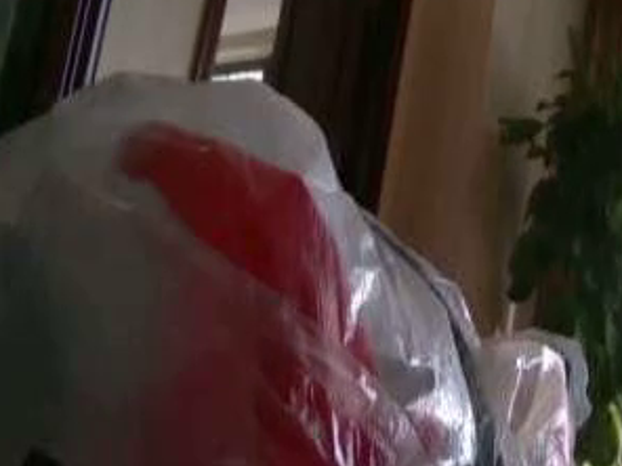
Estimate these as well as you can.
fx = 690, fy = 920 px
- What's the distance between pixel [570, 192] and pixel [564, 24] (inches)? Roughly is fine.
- It comes to 40 inches.
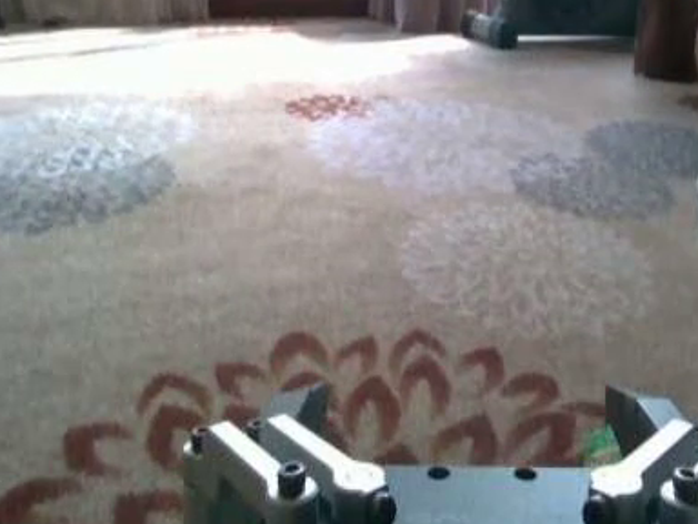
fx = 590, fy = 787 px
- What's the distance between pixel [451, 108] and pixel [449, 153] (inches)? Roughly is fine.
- It comes to 12 inches.
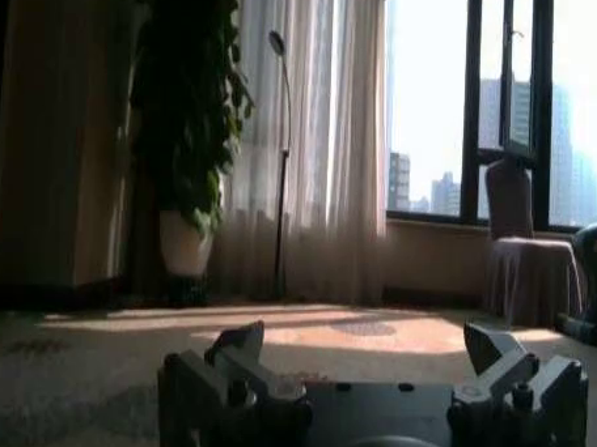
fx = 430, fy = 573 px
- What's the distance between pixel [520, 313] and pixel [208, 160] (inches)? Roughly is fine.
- It comes to 83 inches.
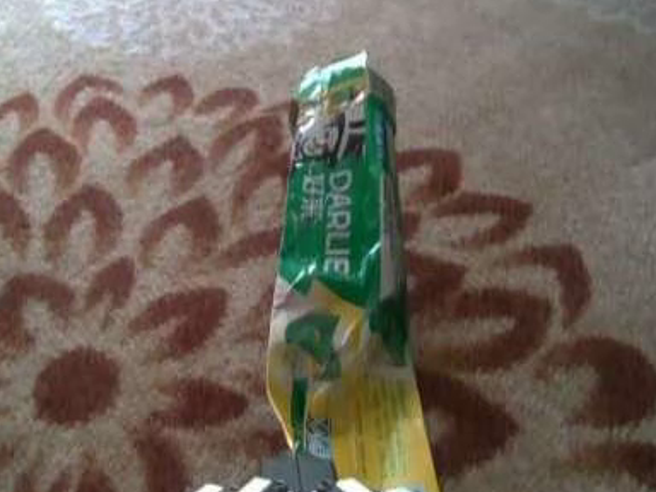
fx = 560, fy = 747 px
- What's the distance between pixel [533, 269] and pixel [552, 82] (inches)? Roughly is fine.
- It comes to 9 inches.
